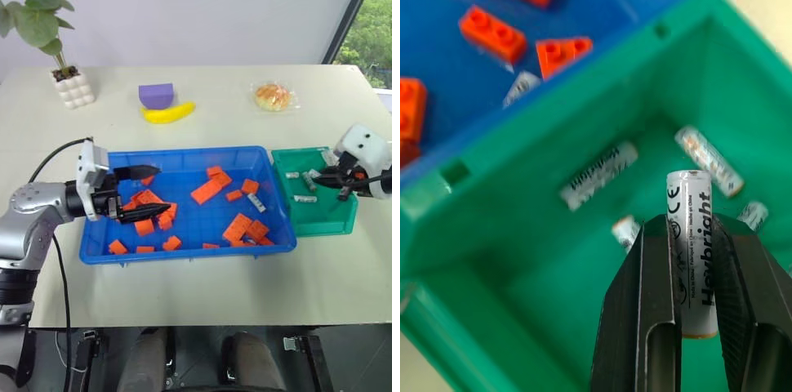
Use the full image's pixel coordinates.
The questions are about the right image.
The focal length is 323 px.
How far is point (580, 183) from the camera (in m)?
0.172
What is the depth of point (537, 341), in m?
0.153
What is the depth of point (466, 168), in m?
0.094
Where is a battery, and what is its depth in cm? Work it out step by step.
Location: (691, 245)
Opposite edges: (687, 171), (695, 337)
Size in pixels = √((695 − 687)² + (337 − 171)²) = 166 px
Physical size ≈ 4.5 cm
Distance from the camera = focal length × physical size ÷ size in pixels = 323 × 4.5 ÷ 166 = 8.8 cm
